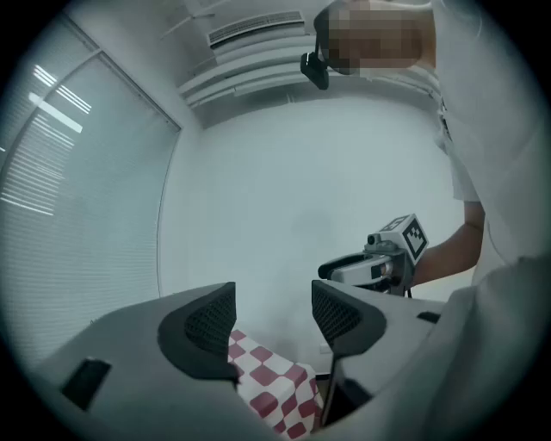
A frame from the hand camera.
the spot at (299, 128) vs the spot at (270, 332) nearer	the spot at (270, 332)
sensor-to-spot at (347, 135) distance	0.92 m
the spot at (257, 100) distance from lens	1.26 m
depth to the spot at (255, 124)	1.16 m
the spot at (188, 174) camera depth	1.14 m
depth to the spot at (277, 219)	0.92 m
